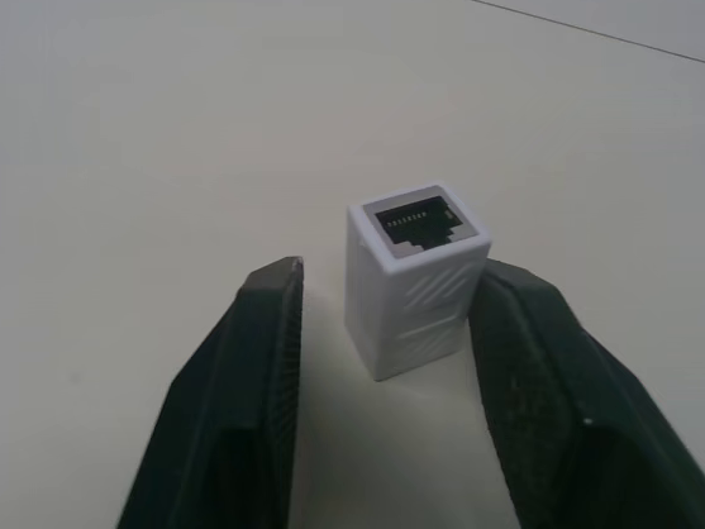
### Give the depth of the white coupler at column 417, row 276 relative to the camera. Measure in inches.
3.2 inches

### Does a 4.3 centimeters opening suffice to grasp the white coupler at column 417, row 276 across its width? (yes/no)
yes

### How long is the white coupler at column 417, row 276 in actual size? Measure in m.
0.034 meters

